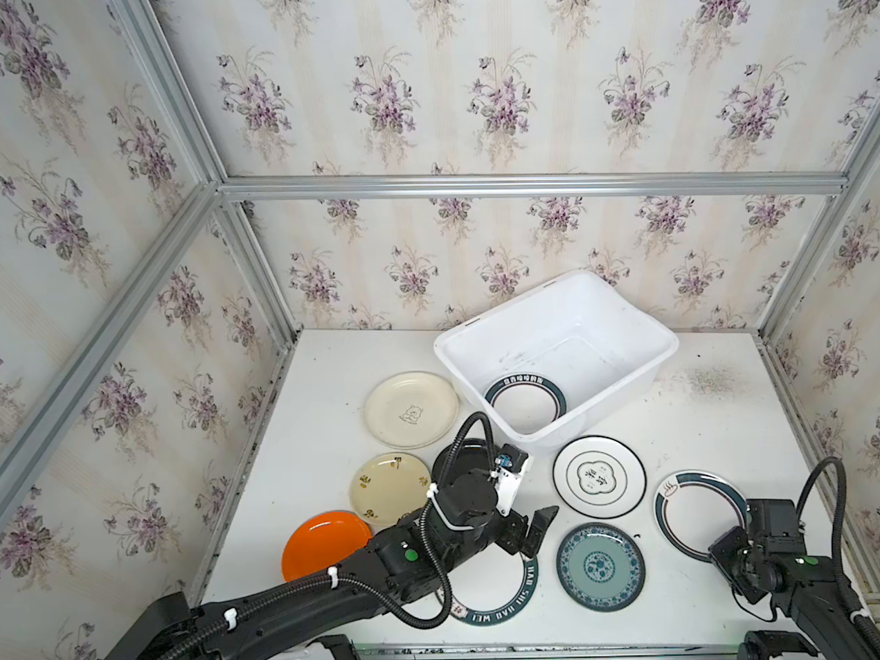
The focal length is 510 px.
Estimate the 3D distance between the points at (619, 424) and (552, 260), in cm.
40.2
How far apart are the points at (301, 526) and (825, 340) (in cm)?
112.0
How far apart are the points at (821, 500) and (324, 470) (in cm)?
96.2
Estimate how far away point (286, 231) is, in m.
1.113
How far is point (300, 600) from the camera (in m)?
0.484
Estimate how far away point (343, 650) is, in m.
0.664
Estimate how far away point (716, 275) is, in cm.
118.9
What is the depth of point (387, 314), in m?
1.239
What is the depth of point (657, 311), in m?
1.260
